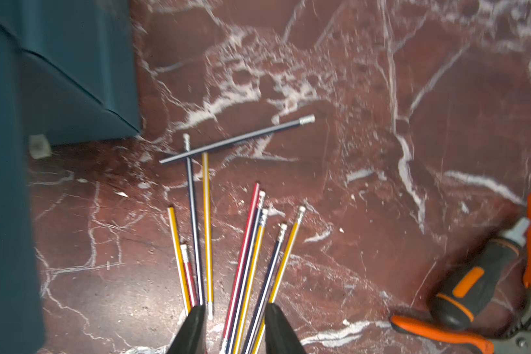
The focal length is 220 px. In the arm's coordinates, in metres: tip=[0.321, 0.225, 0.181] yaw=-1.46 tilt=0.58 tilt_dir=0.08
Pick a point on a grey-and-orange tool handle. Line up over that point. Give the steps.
Grey-and-orange tool handle: at (474, 279)
Going straight down, the gripper lands at: (231, 255)
Error right in the picture: about 0.262 m
Error up in the picture: about -0.018 m
Picture right, in the arm's axes = (cos(yaw), sin(yaw)) = (cos(-1.46), sin(-1.46)) = (0.111, -0.994)
Picture up, in the arm's axes = (-sin(yaw), cos(yaw)) = (0.994, 0.111)
Move = error right * picture right + error up * picture up = 0.262 * (0.111, -0.994) + (-0.018) * (0.994, 0.111) = (0.011, -0.262) m
Target = tip + move = (0.321, 0.225) + (0.011, -0.262) = (0.332, -0.037) m
Distance to move = sqrt(0.011^2 + (-0.262)^2) = 0.262 m
Lined up already (within 0.02 m)? 0.262 >= 0.02, so no
